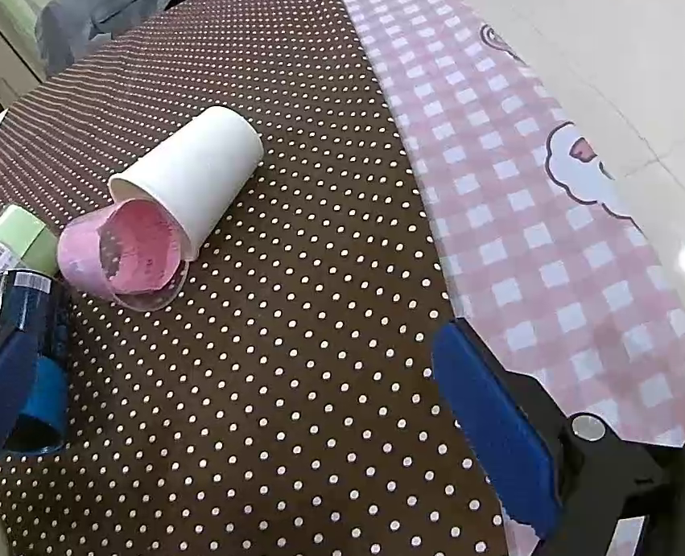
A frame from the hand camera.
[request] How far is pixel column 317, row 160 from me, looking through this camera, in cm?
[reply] 32.0 cm.
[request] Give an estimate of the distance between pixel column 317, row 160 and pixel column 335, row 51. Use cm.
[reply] 13.0 cm.
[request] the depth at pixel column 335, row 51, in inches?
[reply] 15.2 in.
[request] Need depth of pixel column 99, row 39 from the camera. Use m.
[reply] 0.811 m.
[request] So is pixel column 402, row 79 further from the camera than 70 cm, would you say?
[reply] No.
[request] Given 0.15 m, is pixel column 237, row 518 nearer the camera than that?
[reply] No.
